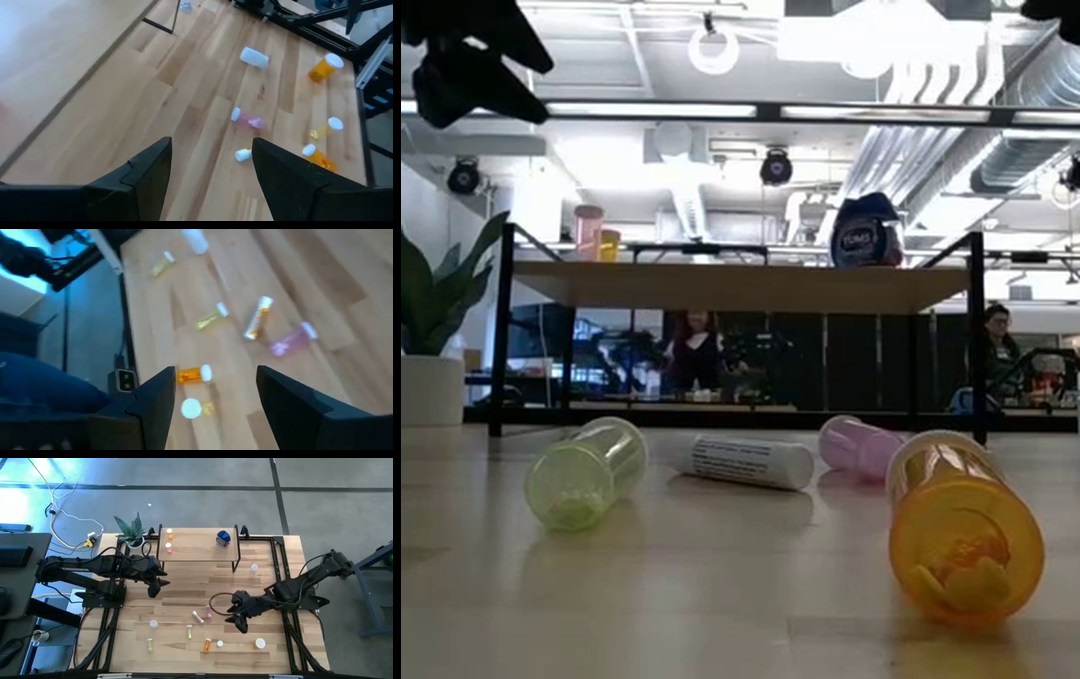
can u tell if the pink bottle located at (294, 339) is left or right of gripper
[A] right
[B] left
A
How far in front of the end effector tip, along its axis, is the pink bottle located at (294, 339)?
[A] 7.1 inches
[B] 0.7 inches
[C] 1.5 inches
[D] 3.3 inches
A
